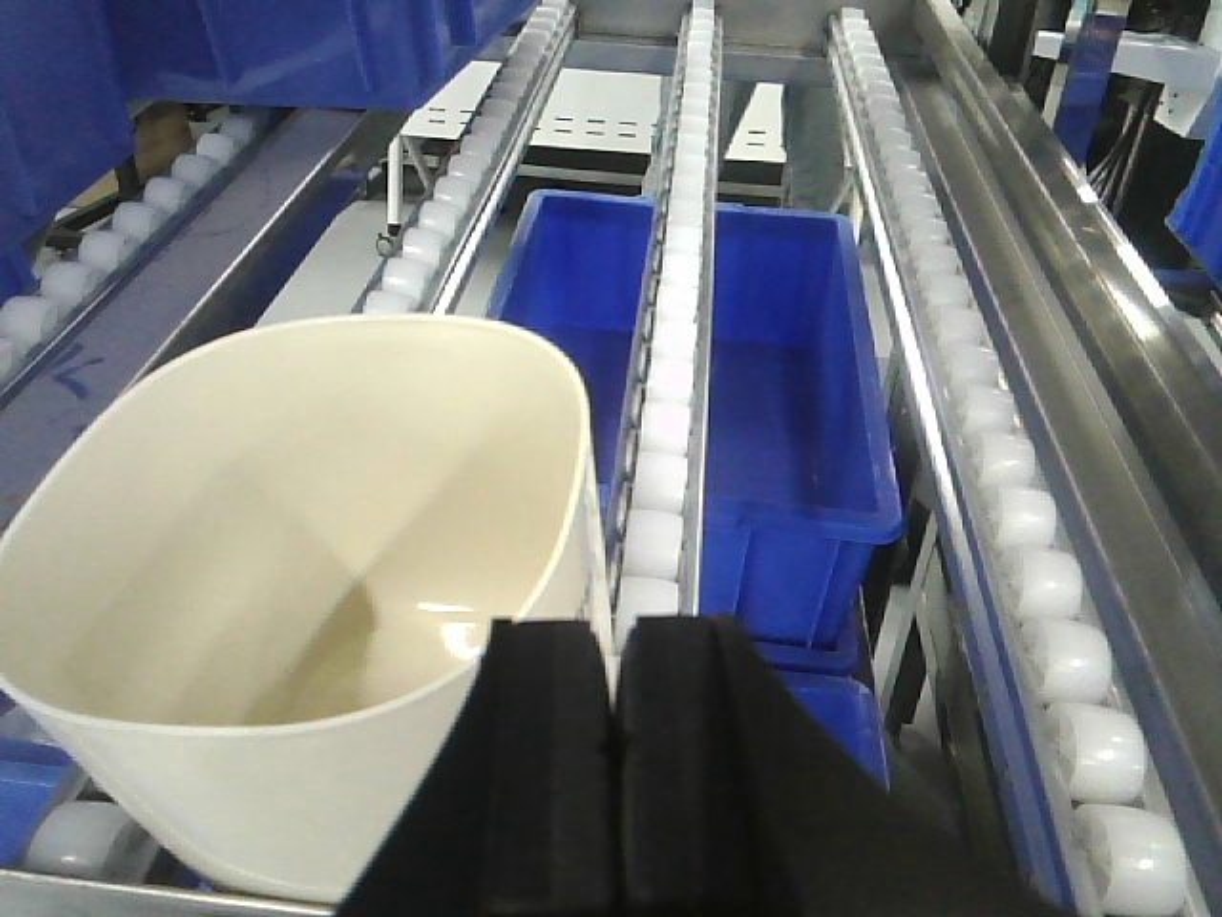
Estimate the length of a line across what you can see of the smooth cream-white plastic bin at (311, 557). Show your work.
Actual size ≈ 14.7 cm
Edges: (101, 783), (524, 331)
Size in the image = sqrt((524 - 101)^2 + (783 - 331)^2) = 619 px
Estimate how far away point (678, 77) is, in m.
0.785
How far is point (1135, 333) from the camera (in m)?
0.468
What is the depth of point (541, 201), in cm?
107.2
